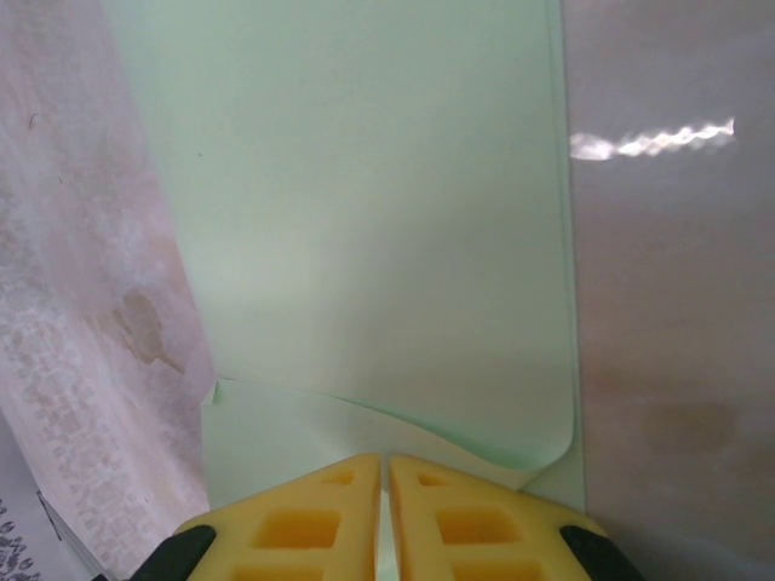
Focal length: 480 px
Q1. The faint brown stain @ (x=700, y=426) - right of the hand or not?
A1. yes

